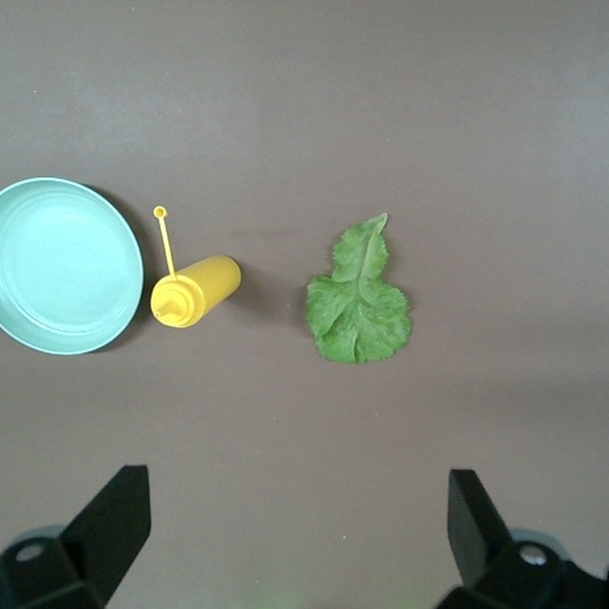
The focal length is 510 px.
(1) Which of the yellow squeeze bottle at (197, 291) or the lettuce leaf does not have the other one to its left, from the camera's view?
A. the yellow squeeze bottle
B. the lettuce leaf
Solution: A
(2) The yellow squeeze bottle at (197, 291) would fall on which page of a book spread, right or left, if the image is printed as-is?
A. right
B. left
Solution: B
